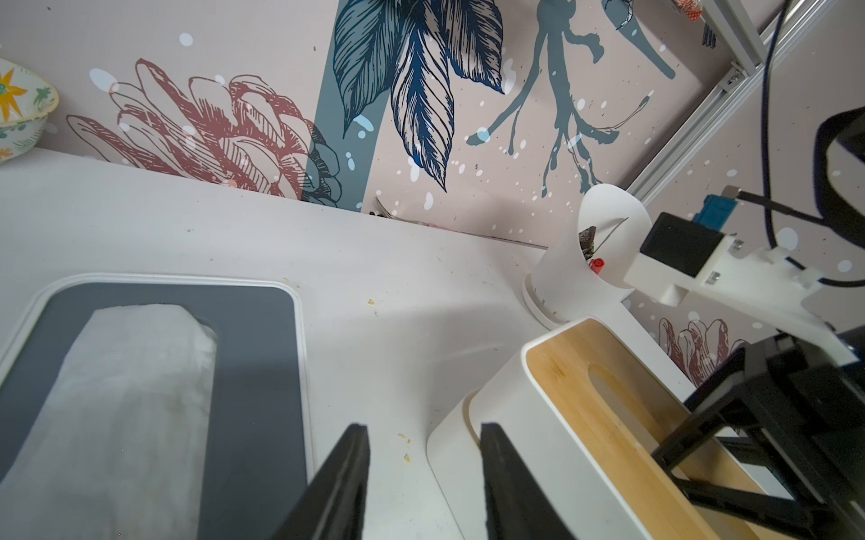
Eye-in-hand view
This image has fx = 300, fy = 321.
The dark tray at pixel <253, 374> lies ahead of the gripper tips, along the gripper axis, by 10.3 centimeters.
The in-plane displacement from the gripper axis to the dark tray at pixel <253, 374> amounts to 12.8 centimeters left and 8.1 centimeters down.
